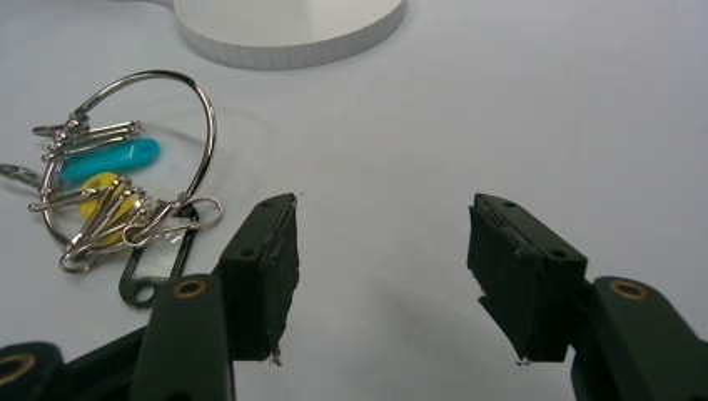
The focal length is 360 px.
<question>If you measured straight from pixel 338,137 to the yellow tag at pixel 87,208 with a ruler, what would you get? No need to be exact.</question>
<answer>About 12 cm</answer>
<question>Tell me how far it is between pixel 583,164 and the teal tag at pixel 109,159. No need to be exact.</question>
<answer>About 23 cm</answer>
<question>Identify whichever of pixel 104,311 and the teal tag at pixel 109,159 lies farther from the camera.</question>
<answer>The teal tag at pixel 109,159</answer>
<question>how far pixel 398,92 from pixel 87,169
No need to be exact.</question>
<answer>About 16 cm</answer>
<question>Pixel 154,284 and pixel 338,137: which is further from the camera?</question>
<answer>Pixel 338,137</answer>
